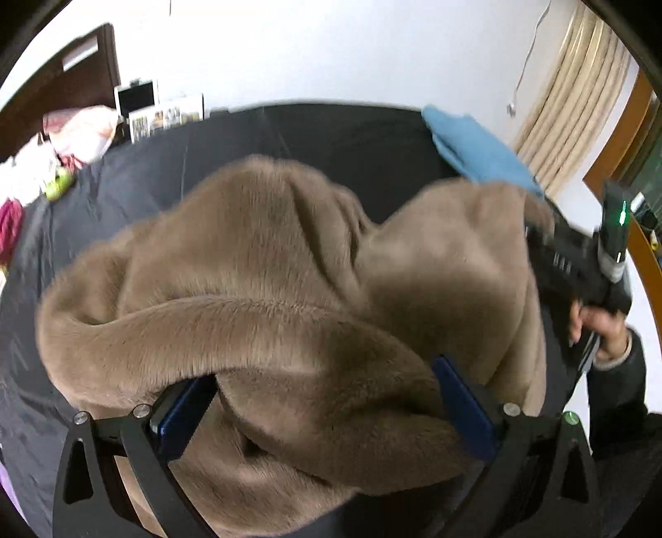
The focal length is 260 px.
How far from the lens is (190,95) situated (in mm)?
729

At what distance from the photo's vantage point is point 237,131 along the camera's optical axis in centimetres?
36.4

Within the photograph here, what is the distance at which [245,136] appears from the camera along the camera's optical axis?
0.36m

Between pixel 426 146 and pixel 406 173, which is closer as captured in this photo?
pixel 406 173

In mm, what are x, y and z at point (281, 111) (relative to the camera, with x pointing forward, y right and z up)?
(418, -87, 340)

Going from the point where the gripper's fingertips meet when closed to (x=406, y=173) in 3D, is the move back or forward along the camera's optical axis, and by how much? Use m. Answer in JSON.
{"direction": "forward", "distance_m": 0.220}

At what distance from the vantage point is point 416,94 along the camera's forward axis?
0.82 meters

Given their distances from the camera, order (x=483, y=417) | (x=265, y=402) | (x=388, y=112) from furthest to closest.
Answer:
(x=388, y=112), (x=265, y=402), (x=483, y=417)

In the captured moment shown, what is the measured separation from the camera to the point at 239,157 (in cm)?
32.4

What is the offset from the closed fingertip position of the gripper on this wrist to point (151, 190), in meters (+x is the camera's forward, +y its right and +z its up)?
(0.146, -0.243, 0.163)

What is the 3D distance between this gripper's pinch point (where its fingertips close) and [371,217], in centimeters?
20.1

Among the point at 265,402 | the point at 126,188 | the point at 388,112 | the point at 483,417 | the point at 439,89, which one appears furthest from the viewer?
the point at 439,89

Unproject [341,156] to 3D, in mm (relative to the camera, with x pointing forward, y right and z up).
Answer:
(349, 23, 190)

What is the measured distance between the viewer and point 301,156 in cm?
33.8

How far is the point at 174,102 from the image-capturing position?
0.56m

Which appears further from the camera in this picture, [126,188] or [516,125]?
[516,125]

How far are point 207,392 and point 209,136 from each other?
0.42 m

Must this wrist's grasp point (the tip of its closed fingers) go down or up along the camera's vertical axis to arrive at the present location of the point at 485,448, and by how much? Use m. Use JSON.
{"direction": "down", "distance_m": 0.017}

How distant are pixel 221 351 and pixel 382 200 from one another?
283 millimetres

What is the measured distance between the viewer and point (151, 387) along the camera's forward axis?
7.5cm

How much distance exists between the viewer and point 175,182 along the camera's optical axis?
288mm

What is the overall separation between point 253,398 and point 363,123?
50.1cm

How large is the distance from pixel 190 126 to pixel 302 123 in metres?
0.22

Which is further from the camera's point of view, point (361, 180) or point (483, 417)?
point (361, 180)

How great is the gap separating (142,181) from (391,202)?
0.36 m

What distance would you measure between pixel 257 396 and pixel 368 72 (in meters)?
1.11

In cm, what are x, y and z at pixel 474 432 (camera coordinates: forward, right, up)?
(6.5, 5.1, -5.1)
